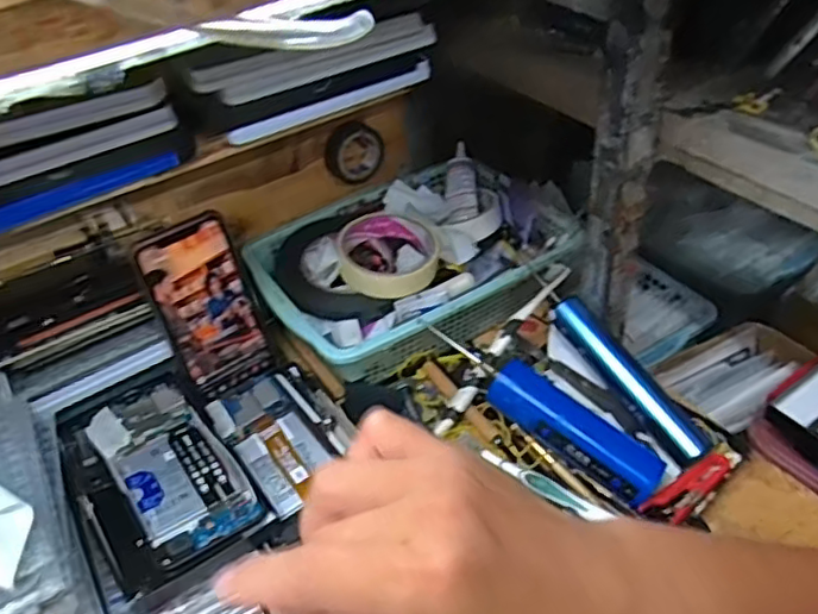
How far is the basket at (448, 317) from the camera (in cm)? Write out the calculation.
Opposite edges: (297, 337), (573, 216)
True size ~ 28.0 cm
Size in the image = sqrt((573 - 297)**2 + (337 - 216)**2) = 301 px
Focal length ~ 700 px
Distance = focal length * true size / size in the image = 700 * 28.0 / 301 = 65.1 cm
